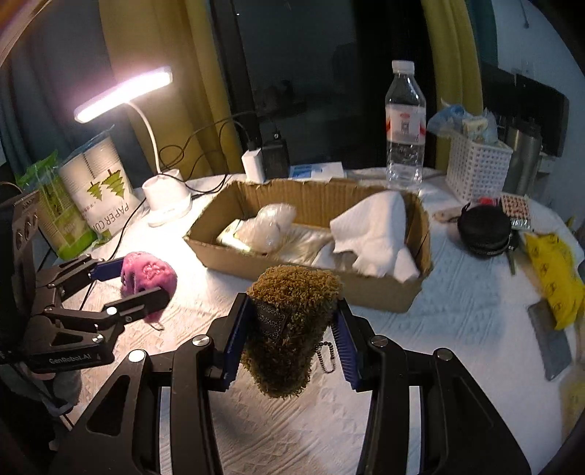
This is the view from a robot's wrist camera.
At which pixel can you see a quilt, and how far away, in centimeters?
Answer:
This photo doesn't show any quilt.
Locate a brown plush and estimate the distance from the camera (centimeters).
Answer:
293,322, 10.3 centimeters
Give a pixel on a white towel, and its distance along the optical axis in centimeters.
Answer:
373,234, 20.2 centimeters
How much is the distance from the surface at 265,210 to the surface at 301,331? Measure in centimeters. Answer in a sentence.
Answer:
Measured point to point, the surface at 265,210 and the surface at 301,331 are 17.8 centimeters apart.
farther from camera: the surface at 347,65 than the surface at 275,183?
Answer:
Yes.
